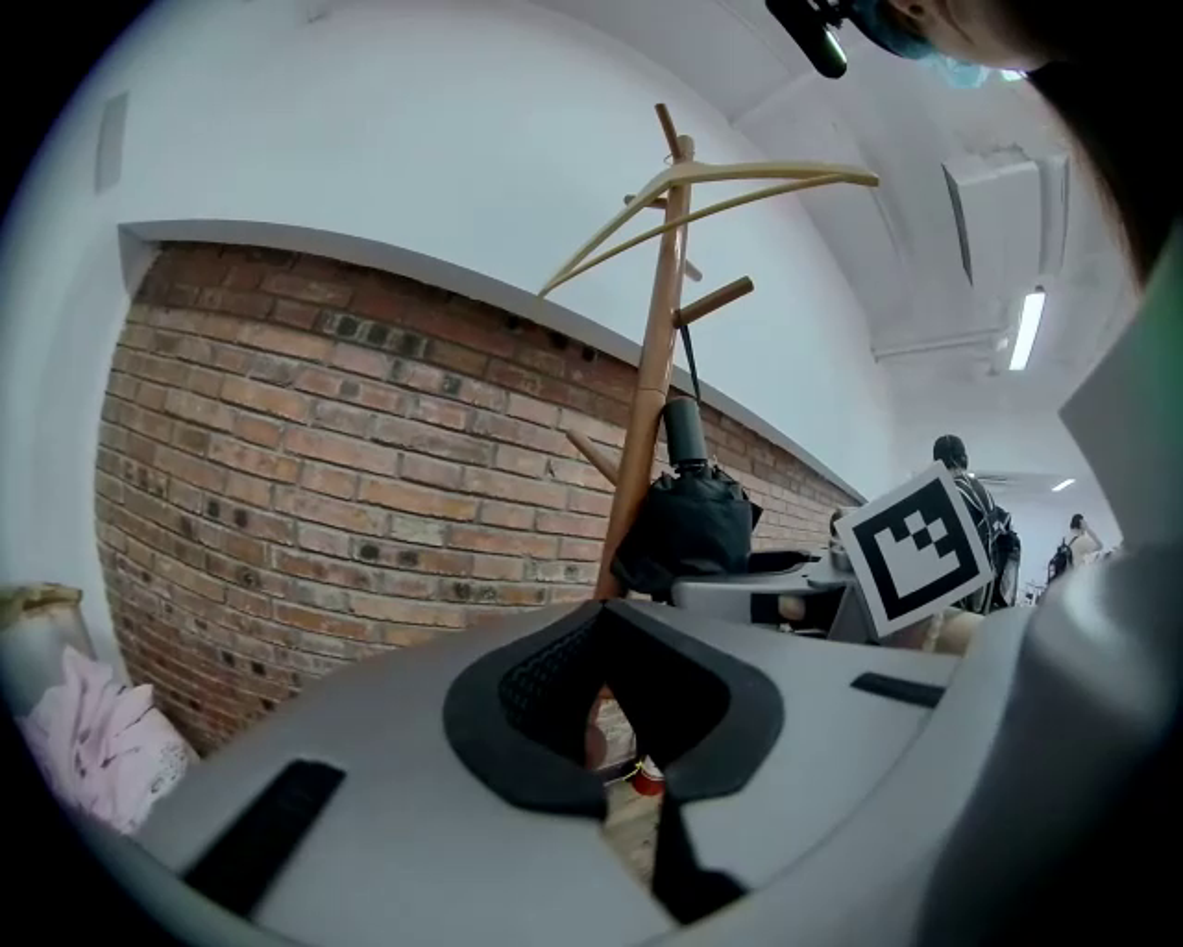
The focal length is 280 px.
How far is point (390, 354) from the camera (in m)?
0.445
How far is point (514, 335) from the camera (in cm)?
55.9
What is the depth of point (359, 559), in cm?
43.0
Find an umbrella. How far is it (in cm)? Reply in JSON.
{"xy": [688, 524], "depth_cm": 20.1}
